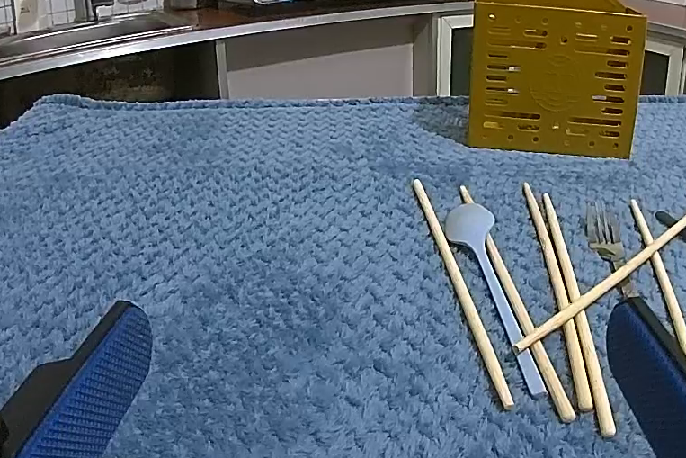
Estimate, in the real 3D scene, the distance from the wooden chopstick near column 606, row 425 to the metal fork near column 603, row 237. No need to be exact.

Around 17 centimeters.

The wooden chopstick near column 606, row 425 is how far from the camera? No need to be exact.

Around 20 centimeters.

